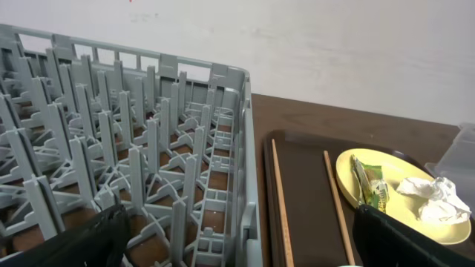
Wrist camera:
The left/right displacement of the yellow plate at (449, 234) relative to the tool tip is 27.7 cm right.
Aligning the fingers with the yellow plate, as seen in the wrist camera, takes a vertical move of 18.6 cm down.
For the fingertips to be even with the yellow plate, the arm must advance 15.4 cm.
